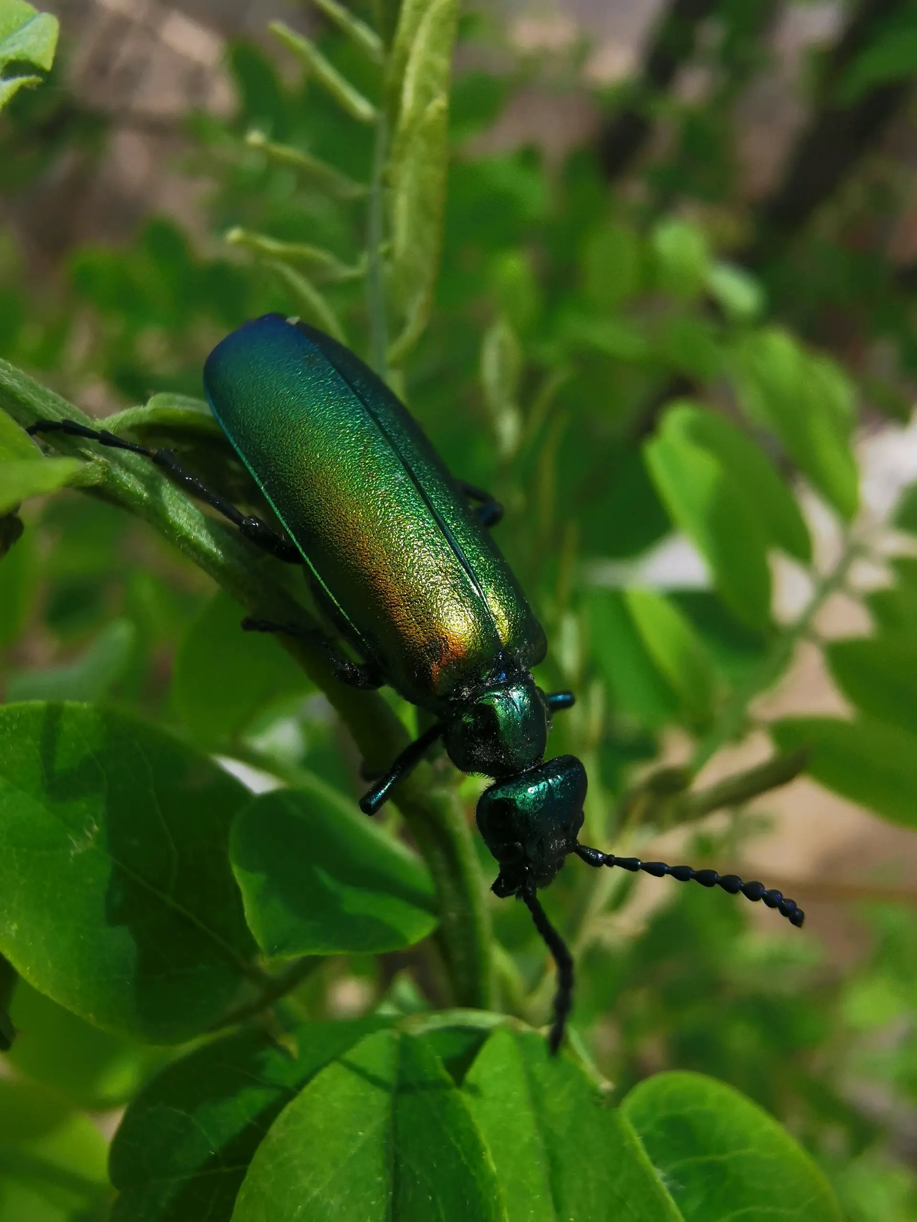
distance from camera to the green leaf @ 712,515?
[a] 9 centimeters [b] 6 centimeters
[b] 6 centimeters
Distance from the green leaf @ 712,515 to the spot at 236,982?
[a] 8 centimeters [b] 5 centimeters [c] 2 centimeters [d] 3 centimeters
[d] 3 centimeters
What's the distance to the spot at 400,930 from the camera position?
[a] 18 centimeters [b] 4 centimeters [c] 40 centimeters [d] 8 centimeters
[b] 4 centimeters
